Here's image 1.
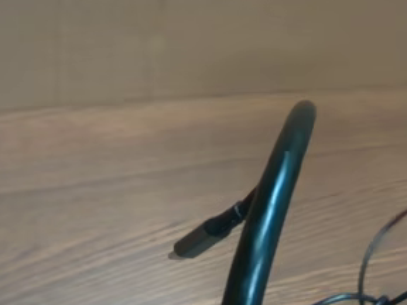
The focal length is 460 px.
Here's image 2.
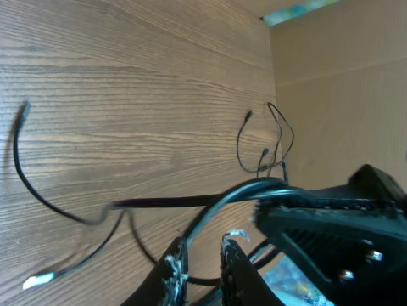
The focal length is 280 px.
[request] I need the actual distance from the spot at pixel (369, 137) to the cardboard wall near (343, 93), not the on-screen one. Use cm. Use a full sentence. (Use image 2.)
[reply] The straight-line distance between the spot at pixel (369, 137) and the cardboard wall near (343, 93) is 15.2 cm.
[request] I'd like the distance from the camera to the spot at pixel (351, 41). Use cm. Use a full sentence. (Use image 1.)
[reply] The distance between the lens and the spot at pixel (351, 41) is 87.2 cm.
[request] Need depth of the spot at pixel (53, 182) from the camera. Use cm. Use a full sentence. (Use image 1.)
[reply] The distance from the camera to the spot at pixel (53, 182) comes out to 62.6 cm.
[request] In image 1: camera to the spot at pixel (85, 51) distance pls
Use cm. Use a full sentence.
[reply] The camera depth at the spot at pixel (85, 51) is 69.2 cm.
